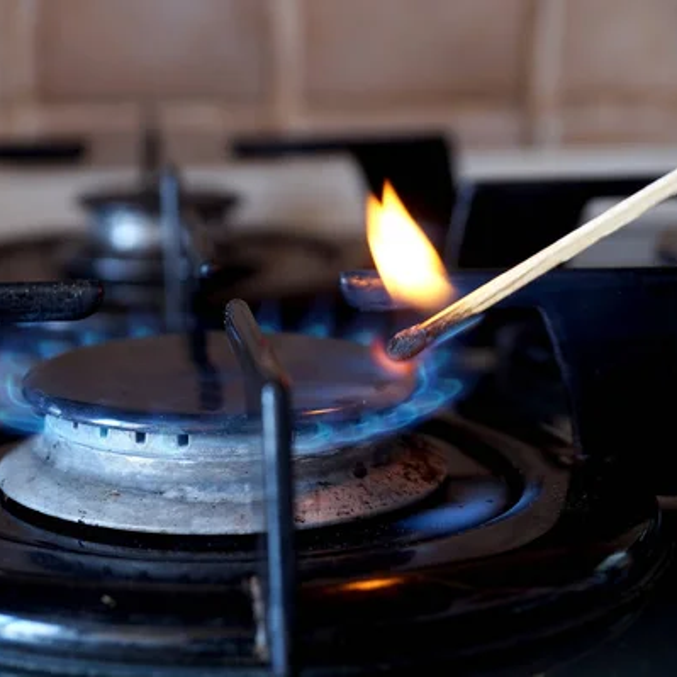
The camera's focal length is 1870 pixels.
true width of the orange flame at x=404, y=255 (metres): 0.011
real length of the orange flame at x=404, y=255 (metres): 0.024
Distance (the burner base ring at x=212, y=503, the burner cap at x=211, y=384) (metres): 0.032
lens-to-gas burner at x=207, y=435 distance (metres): 0.309
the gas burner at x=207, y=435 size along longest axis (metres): 0.077
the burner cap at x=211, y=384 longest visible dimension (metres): 0.070
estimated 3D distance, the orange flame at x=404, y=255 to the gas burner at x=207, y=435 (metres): 0.057
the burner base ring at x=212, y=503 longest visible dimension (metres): 0.073
